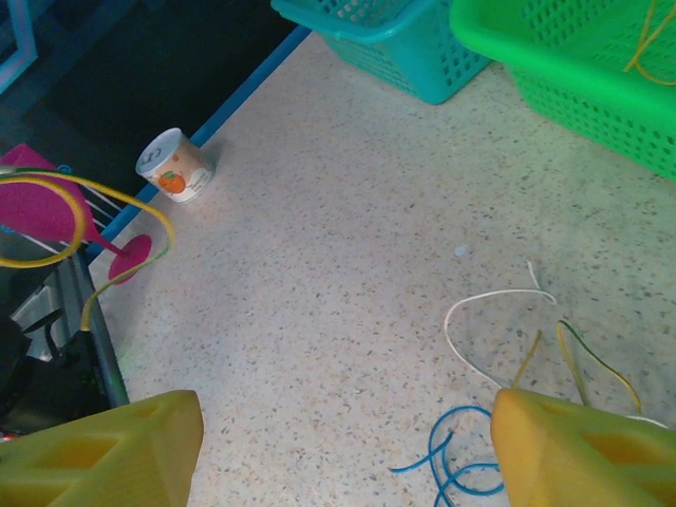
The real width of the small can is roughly 3.6 inches.
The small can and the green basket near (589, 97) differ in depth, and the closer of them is the green basket.
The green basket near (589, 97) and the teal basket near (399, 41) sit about 6.3 inches from each other.
